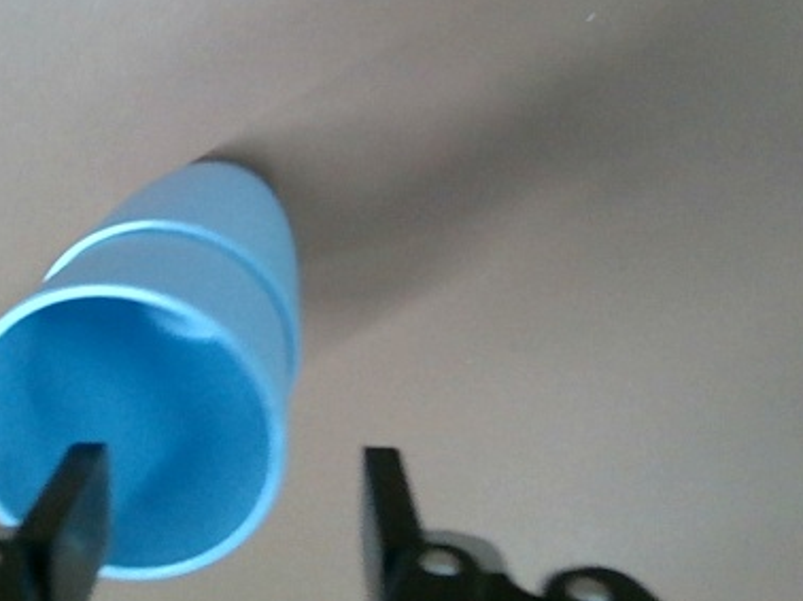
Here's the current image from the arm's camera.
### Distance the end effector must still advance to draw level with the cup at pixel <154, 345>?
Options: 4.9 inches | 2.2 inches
4.9 inches

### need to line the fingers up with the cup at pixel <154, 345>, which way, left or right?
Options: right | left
left

